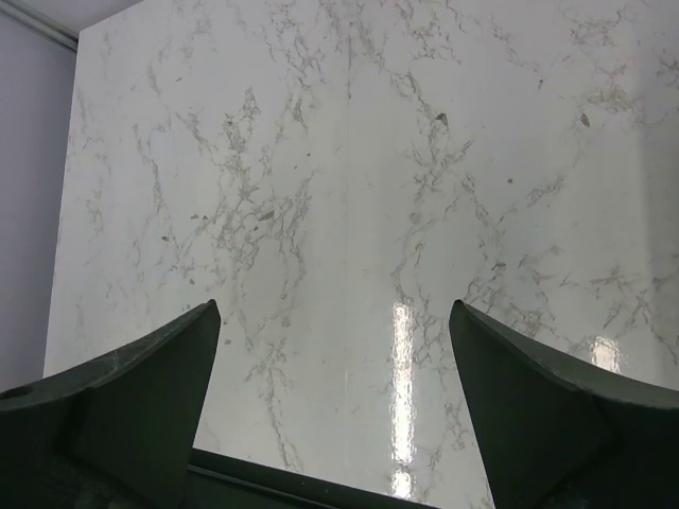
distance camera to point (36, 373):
30.1 in
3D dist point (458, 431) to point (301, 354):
7.3 in
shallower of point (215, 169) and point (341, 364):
point (341, 364)
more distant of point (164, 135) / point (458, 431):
point (164, 135)
